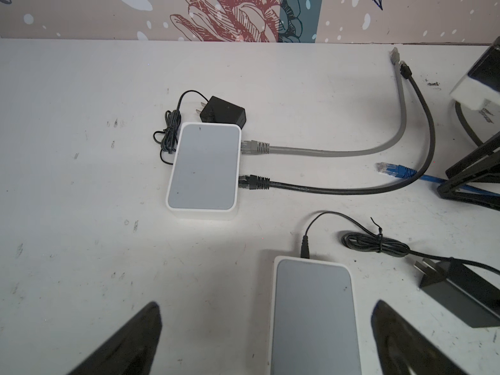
If the picture were gradually cropped from its left side, which of the power adapter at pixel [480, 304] or the black plug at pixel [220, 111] would survive longer?
(A) the black plug
(B) the power adapter
-> B
Suppose the frame were flipped horizontally; would the black plug then be rightward of the power adapter?
(A) no
(B) yes
-> B
Does the black plug fail to be farther from the camera than the power adapter?
(A) yes
(B) no
-> B
